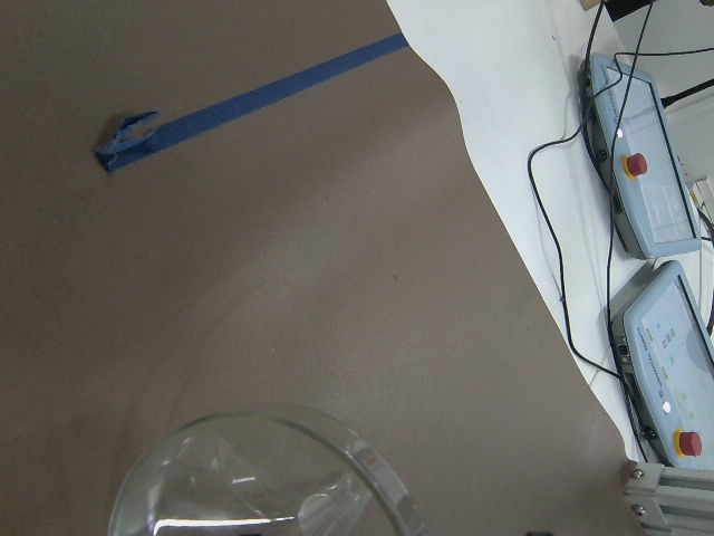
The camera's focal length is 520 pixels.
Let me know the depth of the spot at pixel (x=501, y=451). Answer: Approximately 12.7 inches.
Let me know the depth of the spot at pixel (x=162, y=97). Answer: Approximately 9.2 inches.
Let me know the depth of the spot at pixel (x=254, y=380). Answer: Approximately 9.2 inches.
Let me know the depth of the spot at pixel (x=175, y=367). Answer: Approximately 8.4 inches.
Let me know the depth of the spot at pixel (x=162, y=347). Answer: Approximately 8.3 inches.
